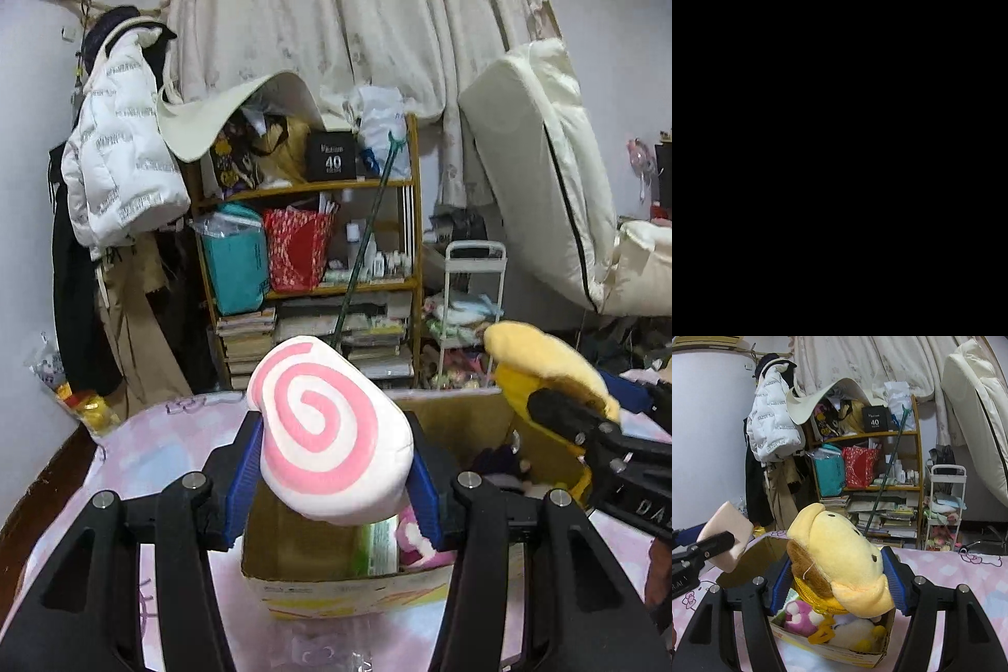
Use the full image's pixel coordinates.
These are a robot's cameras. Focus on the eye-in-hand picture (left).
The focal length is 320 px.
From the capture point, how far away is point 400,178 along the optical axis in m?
0.861

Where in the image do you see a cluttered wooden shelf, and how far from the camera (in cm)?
(315, 269), 97.6 cm

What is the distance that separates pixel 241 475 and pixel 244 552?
0.330ft

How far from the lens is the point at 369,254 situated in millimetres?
1048

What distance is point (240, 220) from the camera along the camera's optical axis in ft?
2.815

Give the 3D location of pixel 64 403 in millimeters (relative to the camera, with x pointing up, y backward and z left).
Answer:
(-217, -732, 871)

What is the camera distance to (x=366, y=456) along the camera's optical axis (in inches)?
3.67

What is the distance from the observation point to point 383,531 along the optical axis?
0.203 meters

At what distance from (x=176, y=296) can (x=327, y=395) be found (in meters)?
1.073

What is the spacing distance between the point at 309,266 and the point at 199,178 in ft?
1.460

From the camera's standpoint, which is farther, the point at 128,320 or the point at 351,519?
the point at 128,320

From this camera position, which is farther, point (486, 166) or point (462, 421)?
point (486, 166)

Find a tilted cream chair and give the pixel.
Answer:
(568, 197)

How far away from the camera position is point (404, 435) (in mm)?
96

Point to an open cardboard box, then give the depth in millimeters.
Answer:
(352, 595), 140 millimeters

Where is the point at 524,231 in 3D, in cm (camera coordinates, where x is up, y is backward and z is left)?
(32.7, -83.0, -58.7)

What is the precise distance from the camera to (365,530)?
0.670ft

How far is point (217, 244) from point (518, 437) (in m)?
0.849

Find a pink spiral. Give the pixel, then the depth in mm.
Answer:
(330, 437), 101 mm

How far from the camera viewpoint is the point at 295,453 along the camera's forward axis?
0.102 meters

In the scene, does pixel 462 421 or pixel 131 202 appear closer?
pixel 462 421
